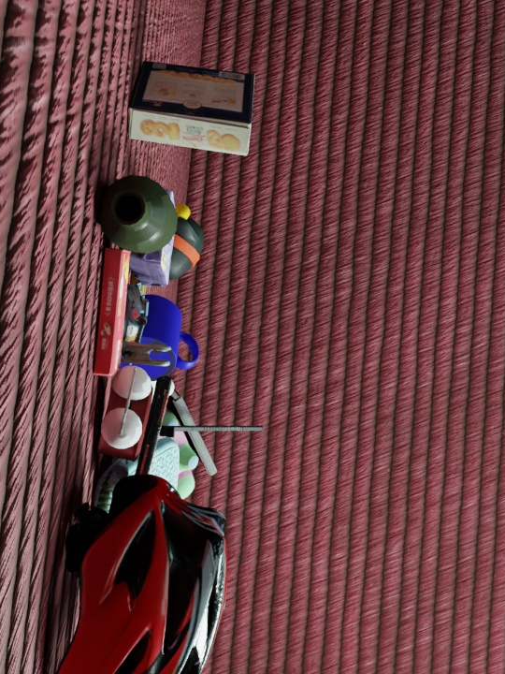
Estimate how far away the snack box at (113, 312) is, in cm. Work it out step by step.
Edge pixels: (118, 249), (105, 376)
Actual size: about 13.8 cm
Size in pixels = sqrt((118 - 105)^2 + (376 - 249)^2) = 128 px
Focal length: about 860 px
Distance = focal length * actual size / size in pixels = 860 * 13.8 / 128 = 92.7 cm
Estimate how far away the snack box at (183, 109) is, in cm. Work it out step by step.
Edge pixels: (130, 100), (251, 116)
Actual size: about 14.8 cm
Size in pixels = sqrt((251 - 130)^2 + (116 - 100)^2) = 122 px
Distance = focal length * actual size / size in pixels = 860 * 14.8 / 122 = 104.3 cm
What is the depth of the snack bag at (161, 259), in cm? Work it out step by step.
Edge pixels: (166, 190), (154, 286)
Actual size: about 12.5 cm
Size in pixels = sqrt((166 - 154)^2 + (286 - 190)^2) = 97 px
Distance = focal length * actual size / size in pixels = 860 * 12.5 / 97 = 110.8 cm
